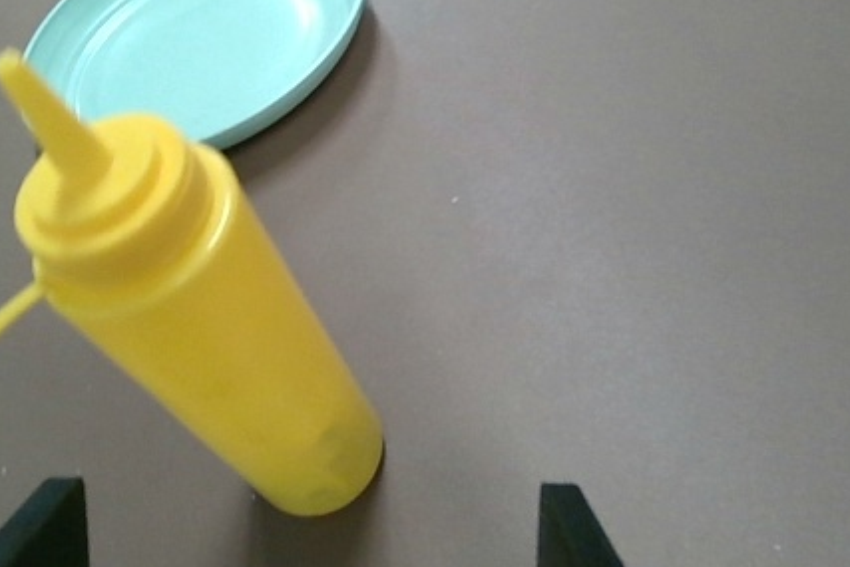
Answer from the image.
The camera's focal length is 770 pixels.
1. To get the mint-green plate @ column 210, row 26 out of the picture by the shortest sideways route, do I slide it right or left?
A: right B: left
B
2. If this photo were printed as a transparency, would the mint-green plate @ column 210, row 26 appear on the right or left when viewed face-down?
A: right B: left
A
